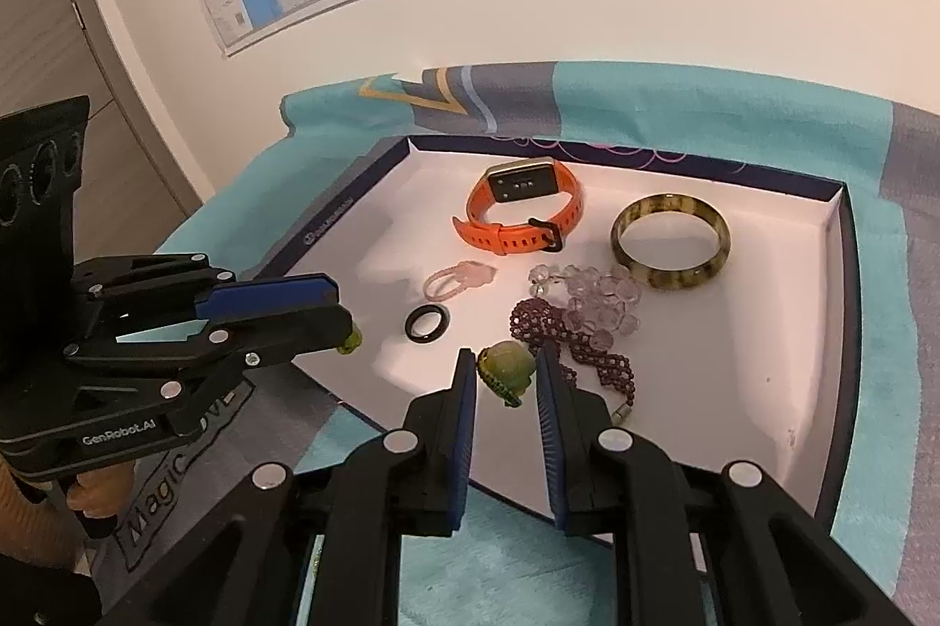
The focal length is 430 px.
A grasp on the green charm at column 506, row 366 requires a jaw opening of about 17 millimetres.
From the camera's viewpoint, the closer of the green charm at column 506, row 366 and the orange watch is the green charm.
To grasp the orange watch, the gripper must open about 68 millimetres.
